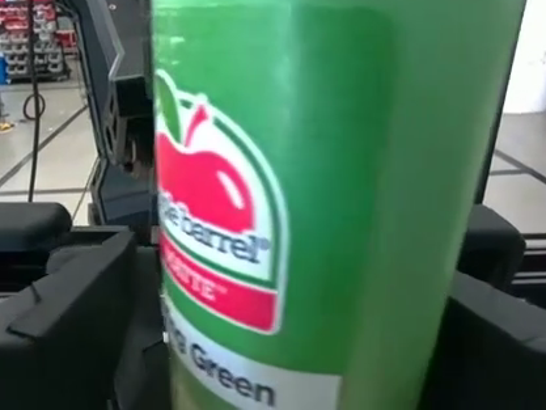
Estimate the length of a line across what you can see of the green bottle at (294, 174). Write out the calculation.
Physical size ≈ 4.5 cm
Opposite edges: (157, 174), (477, 174)
Size in the image = 477 − 157 = 320 px
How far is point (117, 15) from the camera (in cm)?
30.7
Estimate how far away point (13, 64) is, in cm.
513.3
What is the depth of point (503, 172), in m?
2.725
